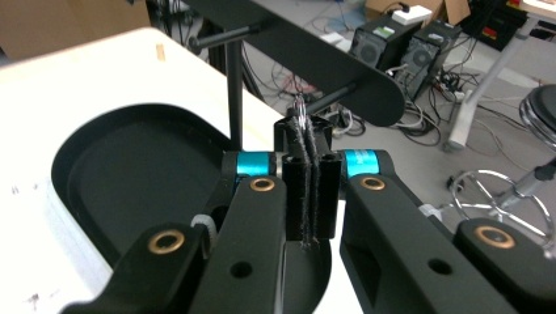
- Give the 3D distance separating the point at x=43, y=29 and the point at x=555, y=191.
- The estimated distance from the point at x=555, y=191 to the point at x=43, y=29 is 232.3 cm.
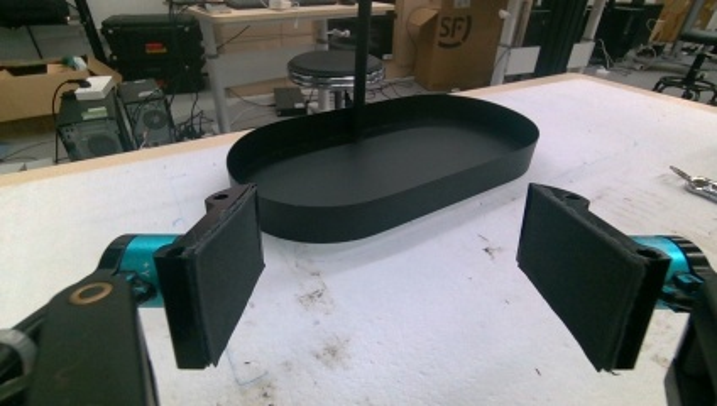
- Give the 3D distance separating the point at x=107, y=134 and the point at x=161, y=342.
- The estimated distance from the point at x=161, y=342 to the point at x=107, y=134 is 134.8 cm.
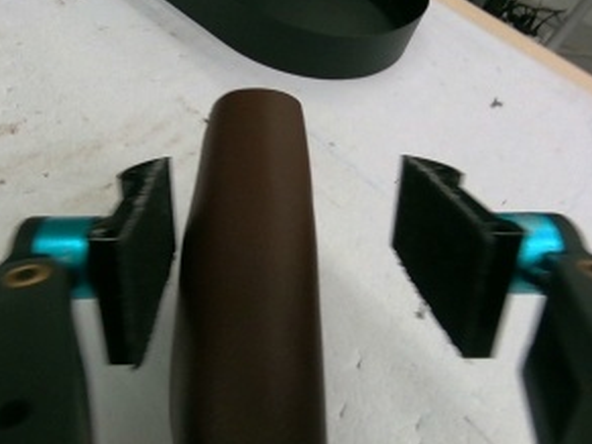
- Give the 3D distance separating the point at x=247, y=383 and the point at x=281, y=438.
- The estimated distance from the point at x=281, y=438 to the point at x=247, y=383 is 1.1 cm.
